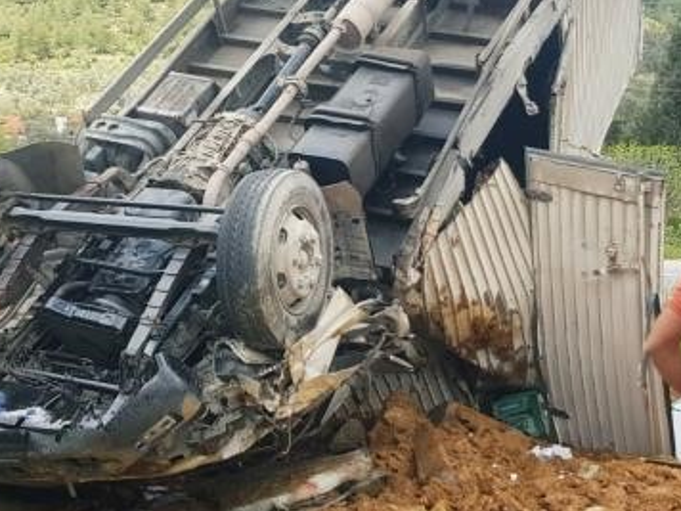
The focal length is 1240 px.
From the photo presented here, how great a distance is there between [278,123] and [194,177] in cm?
67

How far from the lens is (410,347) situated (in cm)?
535

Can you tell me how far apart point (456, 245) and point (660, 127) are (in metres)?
31.4

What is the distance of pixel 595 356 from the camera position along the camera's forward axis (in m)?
5.78

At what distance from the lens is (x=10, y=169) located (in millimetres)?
5183

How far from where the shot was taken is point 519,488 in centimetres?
518

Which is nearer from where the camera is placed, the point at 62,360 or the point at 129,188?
the point at 62,360

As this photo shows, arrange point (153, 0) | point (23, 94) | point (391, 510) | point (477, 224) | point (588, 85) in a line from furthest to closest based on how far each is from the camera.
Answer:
1. point (153, 0)
2. point (23, 94)
3. point (588, 85)
4. point (477, 224)
5. point (391, 510)

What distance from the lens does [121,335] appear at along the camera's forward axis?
14.9 feet

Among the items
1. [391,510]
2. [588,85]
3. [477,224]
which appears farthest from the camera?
[588,85]

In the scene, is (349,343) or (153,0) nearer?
(349,343)

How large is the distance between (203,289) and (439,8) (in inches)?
107

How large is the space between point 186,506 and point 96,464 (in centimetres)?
96

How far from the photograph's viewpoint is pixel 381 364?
5.46 meters

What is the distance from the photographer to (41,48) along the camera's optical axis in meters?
53.4

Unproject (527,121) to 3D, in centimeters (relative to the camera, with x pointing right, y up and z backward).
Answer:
(102, 73, -676)

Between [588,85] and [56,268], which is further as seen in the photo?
[588,85]

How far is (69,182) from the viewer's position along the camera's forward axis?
5.66 m

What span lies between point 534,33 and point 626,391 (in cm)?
181

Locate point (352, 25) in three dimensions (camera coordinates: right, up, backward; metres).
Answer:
(0.06, 1.10, -5.91)

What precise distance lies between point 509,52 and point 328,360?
205 centimetres

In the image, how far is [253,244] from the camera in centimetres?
423

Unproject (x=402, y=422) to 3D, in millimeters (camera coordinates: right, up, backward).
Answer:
(266, -711, -5354)
